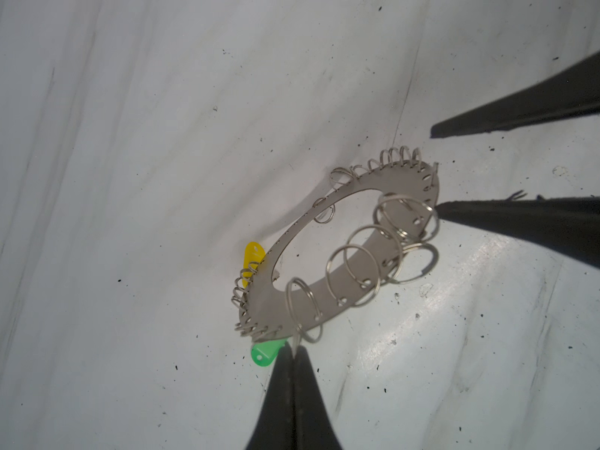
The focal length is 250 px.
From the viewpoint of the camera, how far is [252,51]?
229 mm

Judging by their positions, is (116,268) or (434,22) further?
(116,268)

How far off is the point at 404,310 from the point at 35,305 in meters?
0.376

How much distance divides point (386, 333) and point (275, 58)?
253 mm

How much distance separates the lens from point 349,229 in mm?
229

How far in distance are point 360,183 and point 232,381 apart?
212mm

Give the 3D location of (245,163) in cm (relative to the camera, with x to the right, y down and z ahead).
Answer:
(-5.2, -5.4, 23.5)

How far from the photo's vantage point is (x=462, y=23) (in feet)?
0.694

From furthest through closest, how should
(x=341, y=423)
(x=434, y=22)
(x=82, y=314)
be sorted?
(x=82, y=314) > (x=341, y=423) > (x=434, y=22)

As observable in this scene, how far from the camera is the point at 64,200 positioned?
10.03 inches

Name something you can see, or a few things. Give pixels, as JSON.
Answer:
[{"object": "keyring", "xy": [266, 302]}]

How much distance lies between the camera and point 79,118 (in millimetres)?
249

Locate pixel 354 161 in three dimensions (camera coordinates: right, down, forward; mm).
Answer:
(48, -53, 225)

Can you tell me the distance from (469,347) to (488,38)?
0.798ft

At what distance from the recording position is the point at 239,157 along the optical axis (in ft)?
0.771

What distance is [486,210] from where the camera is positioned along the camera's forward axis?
0.294 feet

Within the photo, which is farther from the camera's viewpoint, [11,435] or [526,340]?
[11,435]

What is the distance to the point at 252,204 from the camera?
236mm
